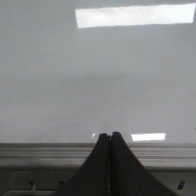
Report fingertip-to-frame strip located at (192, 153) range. Approx. 8 cm
